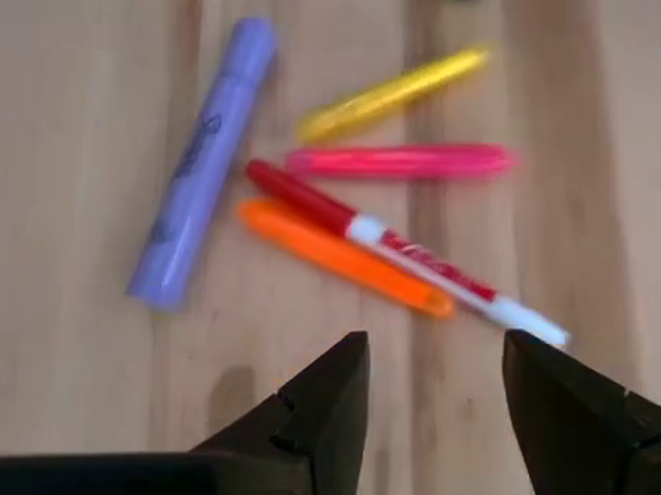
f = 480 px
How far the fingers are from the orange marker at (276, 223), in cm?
9.6 cm.
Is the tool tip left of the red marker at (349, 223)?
No.
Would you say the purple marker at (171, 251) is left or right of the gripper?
Left.
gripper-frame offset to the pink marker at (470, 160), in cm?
Right: 2.0 cm, up: 2.8 cm, forward: 9.9 cm.
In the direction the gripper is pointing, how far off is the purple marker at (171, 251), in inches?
2.6 in.
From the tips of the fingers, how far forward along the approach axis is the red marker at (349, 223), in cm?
8.0 cm.
